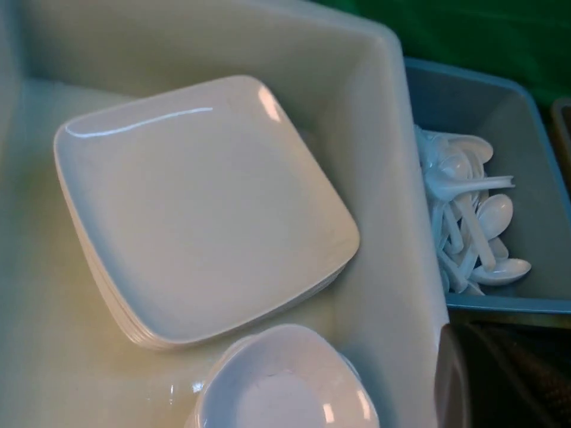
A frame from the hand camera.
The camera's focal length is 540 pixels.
So how far away from us is the spot at pixel x=339, y=102 in this picture in centimetres? Close to 59.6 centimetres.
For the spot at pixel x=464, y=249 and the plate at x=201, y=208, how much farther from the camera is the first in centimetres? Estimated 14.6 centimetres.
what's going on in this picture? a pale tub holds a stack of white square plates and some white bowls, with a grey bin of white spoons beside it.
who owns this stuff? can't tell from the photo
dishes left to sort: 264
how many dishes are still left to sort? 264 dishes
i need the depth for the spot at pixel x=317, y=101
Answer in centimetres. 60.3 centimetres, roughly.
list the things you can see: square plates, bowls, spoons, a large pale tub, a grey bin, a green surface and something dark in the corner.
Can you estimate how far the spot at pixel x=230, y=200 is from the plate at x=201, y=208 in centimetres? roughly 3.0 centimetres
